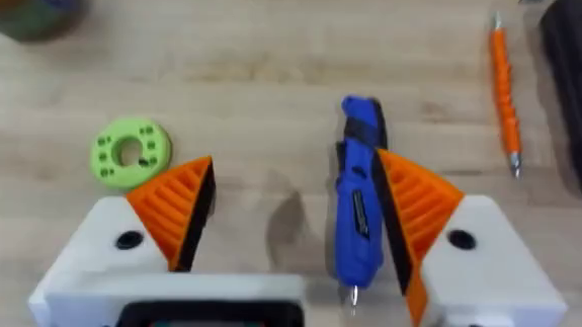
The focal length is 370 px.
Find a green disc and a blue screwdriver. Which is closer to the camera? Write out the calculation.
Green disc: pixel (119, 175), depth ≈ 42.0 cm
Blue screwdriver: pixel (357, 237), depth ≈ 36.1 cm
Compare the depths: 36.1 < 42.0
Closer: blue screwdriver
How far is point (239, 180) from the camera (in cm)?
42.9
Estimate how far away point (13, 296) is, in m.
0.41
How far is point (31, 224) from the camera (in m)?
0.43
